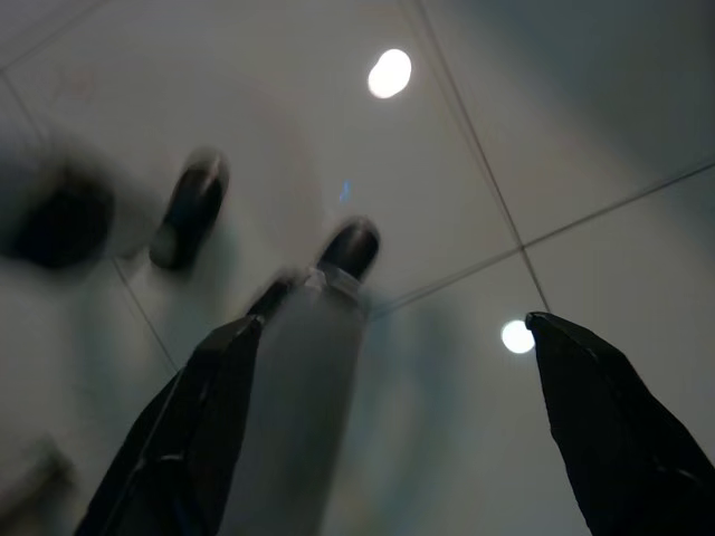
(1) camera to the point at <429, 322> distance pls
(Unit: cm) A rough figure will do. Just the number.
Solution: 65
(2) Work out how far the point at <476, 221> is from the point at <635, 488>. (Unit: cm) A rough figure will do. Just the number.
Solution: 58
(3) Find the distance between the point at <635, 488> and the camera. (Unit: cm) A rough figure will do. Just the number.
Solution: 7
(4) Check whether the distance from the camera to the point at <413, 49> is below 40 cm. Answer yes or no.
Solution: no
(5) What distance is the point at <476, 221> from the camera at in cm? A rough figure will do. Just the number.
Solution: 63
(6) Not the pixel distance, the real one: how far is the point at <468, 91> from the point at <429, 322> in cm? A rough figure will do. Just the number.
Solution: 33
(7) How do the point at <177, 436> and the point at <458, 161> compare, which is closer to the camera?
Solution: point at <177, 436>
